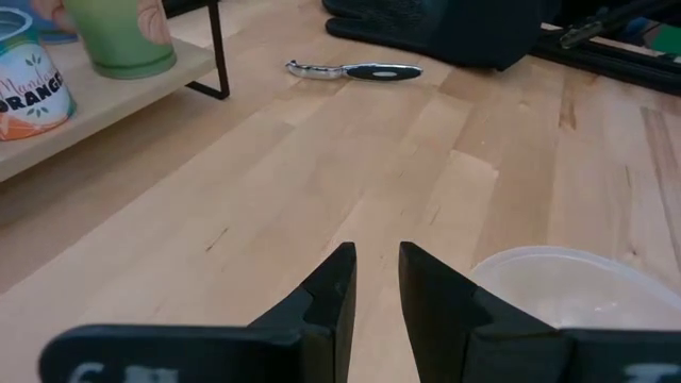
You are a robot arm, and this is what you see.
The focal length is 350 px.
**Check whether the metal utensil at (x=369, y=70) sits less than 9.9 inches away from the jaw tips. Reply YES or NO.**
NO

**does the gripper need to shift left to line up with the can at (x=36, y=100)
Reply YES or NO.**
YES

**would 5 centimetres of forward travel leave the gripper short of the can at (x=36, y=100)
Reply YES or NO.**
YES

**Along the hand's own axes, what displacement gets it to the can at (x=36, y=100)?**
left by 7.9 inches, up by 1.5 inches, forward by 4.8 inches

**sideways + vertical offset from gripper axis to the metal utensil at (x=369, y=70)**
right by 0.8 inches, up by 2.2 inches

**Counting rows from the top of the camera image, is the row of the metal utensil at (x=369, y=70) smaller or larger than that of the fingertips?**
smaller

